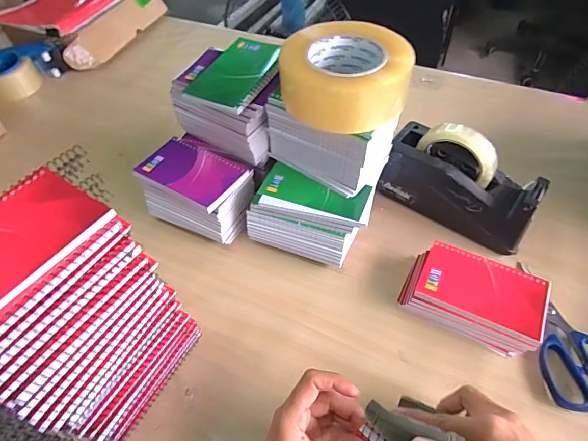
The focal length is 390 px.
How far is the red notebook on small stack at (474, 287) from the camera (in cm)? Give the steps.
Endpoints: (422, 269), (546, 315)
Physical size ≈ 14.8 cm
Size in the image = √((546 - 422)² + (315 - 269)²) = 132 px
Depth = focal length · physical size / size in the image = 390 · 14.8 / 132 = 43.7 cm
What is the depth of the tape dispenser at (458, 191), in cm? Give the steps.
Endpoints: (392, 142), (533, 215)
Physical size ≈ 21.1 cm
Size in the image = √((533 - 392)² + (215 - 142)²) = 159 px
Depth = focal length · physical size / size in the image = 390 · 21.1 / 159 = 51.8 cm
